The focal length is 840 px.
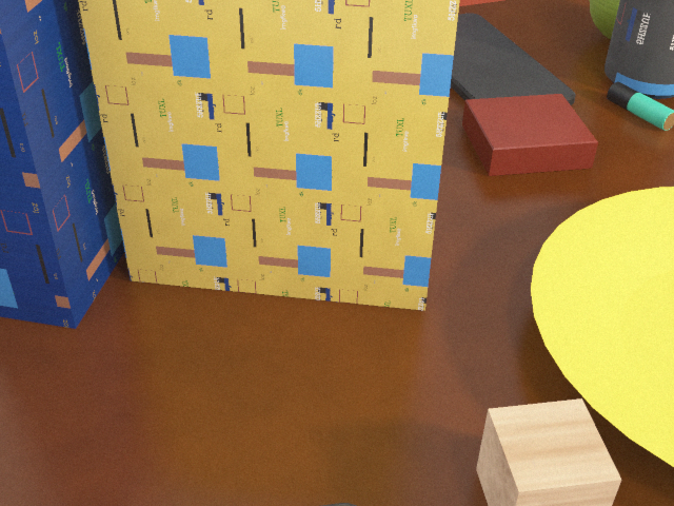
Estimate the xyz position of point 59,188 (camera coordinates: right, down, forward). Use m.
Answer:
(-0.124, -0.029, 0.374)

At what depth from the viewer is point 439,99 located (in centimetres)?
34.9

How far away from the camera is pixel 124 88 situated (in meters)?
0.366

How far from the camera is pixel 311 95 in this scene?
356 mm

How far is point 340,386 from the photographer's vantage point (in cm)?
38.5

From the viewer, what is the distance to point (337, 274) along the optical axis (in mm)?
417

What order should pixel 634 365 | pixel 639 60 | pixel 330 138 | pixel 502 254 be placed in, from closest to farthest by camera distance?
pixel 330 138, pixel 634 365, pixel 502 254, pixel 639 60

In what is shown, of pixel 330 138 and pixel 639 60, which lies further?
pixel 639 60

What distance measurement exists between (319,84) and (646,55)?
324 mm

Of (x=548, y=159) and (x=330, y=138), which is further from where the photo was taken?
(x=548, y=159)

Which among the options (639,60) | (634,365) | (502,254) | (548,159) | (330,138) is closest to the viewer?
(330,138)

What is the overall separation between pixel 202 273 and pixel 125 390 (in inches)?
2.97

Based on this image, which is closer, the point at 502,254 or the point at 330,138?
the point at 330,138

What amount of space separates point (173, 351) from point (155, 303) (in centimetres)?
3.7

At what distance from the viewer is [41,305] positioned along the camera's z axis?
1.326 feet

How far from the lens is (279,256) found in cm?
41.4

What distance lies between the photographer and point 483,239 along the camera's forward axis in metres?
0.471

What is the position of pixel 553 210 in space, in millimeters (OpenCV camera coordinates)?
(128, -25, 494)

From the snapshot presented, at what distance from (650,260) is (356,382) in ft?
0.585

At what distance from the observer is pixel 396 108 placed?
0.354 metres

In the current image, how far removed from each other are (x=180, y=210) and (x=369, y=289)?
10.1cm

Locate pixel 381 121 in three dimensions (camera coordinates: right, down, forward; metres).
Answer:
(0.019, -0.056, 0.359)

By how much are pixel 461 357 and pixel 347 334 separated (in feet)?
0.186
